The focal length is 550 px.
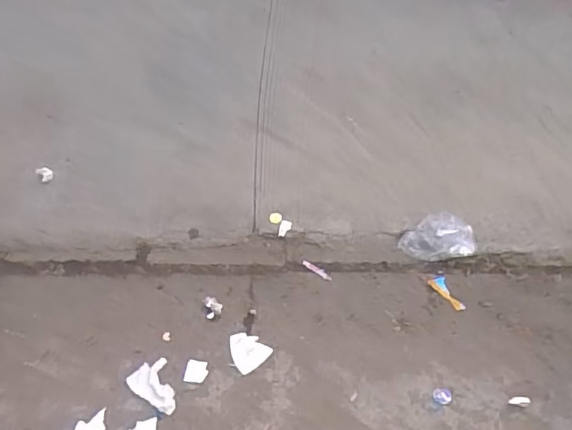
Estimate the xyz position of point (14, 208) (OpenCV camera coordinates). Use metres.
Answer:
(-1.063, -0.024, 2.142)

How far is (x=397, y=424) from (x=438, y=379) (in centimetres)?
19.9

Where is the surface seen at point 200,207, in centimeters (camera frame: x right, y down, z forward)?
(-33.5, -3.0, 216.7)

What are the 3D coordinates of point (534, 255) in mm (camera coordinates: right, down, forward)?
(847, 139, 1899)

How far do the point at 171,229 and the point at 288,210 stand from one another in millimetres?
457

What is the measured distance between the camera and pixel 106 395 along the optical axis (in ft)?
4.918

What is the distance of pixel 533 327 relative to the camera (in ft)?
5.254

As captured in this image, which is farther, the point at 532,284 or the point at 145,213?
the point at 145,213

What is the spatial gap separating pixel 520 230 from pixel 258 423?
1.221 m

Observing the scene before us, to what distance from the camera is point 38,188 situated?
2.170 metres

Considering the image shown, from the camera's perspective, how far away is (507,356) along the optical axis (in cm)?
156.5

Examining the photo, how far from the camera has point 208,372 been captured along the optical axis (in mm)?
1551

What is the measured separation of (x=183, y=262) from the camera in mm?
1956

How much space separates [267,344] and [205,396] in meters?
0.268

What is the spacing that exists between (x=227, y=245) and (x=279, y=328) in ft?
1.379

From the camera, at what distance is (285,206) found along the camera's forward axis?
216.1cm

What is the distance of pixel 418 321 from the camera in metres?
1.731

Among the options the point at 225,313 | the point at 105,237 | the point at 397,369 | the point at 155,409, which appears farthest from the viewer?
the point at 105,237

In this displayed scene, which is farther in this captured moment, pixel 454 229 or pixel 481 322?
pixel 454 229

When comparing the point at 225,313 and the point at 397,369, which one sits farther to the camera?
the point at 225,313

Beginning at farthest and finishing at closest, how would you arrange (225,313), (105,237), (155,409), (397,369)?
(105,237) → (225,313) → (397,369) → (155,409)

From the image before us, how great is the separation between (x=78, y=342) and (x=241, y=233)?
2.370 ft

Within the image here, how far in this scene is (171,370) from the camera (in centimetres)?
154.1
